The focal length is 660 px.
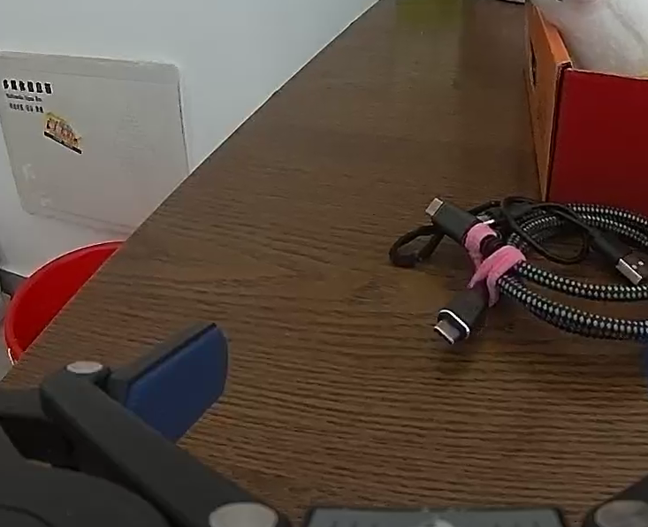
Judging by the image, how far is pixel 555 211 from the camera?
261mm

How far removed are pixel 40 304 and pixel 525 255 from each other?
3.154ft

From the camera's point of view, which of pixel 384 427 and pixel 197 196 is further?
pixel 197 196

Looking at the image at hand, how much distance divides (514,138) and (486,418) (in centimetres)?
20.8

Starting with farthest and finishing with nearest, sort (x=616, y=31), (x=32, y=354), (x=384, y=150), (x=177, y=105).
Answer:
(x=177, y=105), (x=384, y=150), (x=616, y=31), (x=32, y=354)

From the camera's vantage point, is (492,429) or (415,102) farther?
(415,102)

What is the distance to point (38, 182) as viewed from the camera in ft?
3.886

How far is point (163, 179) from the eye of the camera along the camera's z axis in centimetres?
106.8

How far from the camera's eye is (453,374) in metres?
0.213

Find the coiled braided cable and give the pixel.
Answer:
(586, 272)

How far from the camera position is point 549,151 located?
0.267m

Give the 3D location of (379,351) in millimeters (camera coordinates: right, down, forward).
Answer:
(18, 30, 225)

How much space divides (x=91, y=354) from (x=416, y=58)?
0.343 m

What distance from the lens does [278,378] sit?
0.217m

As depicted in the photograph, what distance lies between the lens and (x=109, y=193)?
3.704ft

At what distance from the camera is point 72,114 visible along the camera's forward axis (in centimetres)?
105.8

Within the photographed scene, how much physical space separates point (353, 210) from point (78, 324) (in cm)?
13.2

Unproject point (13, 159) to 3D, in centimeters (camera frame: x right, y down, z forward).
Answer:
(-61.1, -17.8, 117.7)
